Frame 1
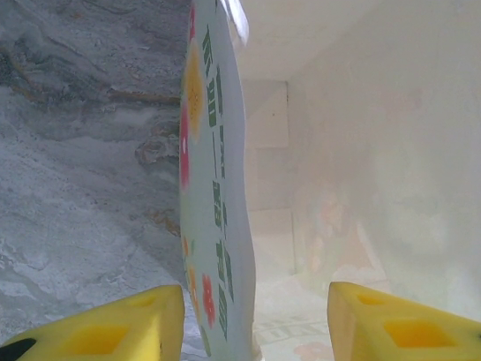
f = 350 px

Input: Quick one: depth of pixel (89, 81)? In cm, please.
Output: 31.9 centimeters from the camera.
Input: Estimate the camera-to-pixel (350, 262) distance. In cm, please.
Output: Pixel (350, 262) sits about 27.2 centimeters away.
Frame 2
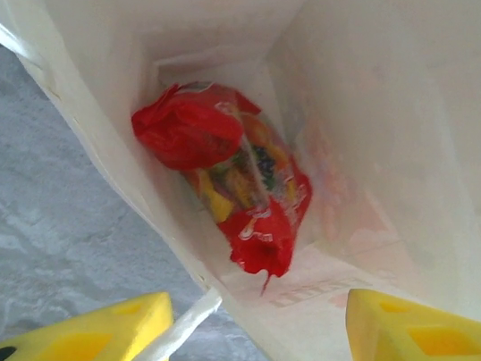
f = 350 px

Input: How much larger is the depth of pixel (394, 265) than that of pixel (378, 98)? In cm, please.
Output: 3.2 centimeters behind.
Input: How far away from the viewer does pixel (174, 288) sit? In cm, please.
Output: 34.5 centimeters from the camera.
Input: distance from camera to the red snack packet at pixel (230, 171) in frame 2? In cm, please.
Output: Around 27.1 centimeters.
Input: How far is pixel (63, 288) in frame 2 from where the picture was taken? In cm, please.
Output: Around 32.4 centimeters.
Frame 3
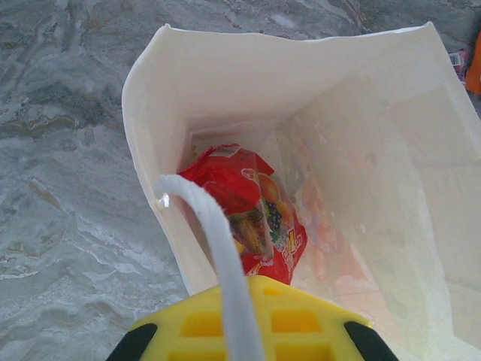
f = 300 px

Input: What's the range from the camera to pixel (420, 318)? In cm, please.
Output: About 19.9 centimeters from the camera.
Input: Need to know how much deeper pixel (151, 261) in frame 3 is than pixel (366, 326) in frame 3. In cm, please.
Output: Approximately 29.9 centimeters.
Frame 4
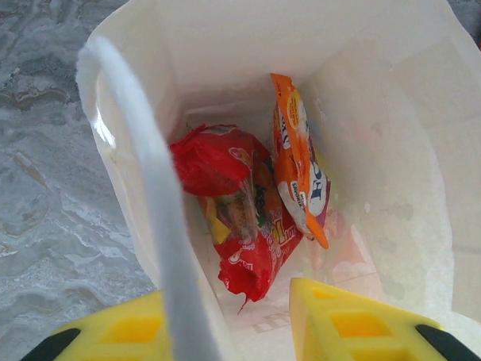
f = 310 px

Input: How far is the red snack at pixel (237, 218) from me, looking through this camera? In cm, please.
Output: 26.4 centimeters.
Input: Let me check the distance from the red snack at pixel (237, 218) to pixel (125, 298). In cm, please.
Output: Close to 18.3 centimeters.
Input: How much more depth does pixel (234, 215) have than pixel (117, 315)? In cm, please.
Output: It's 19.6 centimeters deeper.
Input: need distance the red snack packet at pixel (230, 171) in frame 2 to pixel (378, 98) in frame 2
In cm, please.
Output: Somewhere around 11.9 centimeters.
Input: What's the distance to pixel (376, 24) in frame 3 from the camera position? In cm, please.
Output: Roughly 41.2 centimeters.
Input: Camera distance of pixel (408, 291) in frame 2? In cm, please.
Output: The camera is 22.3 centimeters from pixel (408, 291) in frame 2.
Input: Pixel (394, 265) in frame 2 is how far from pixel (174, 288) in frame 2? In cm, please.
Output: It's about 20.7 centimeters.
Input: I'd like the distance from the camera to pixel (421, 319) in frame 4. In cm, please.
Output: It's roughly 6.5 centimeters from the lens.
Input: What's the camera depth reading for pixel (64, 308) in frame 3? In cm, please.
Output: Roughly 34.4 centimeters.
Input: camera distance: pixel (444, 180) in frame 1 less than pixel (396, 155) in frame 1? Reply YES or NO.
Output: YES
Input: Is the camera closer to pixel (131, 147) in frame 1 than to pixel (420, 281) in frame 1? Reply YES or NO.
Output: NO
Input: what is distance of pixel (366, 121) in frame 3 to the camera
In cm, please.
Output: About 19.3 centimeters from the camera.
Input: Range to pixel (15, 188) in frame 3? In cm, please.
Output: About 33.9 centimeters.
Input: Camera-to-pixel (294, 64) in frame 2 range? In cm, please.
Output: Approximately 29.9 centimeters.
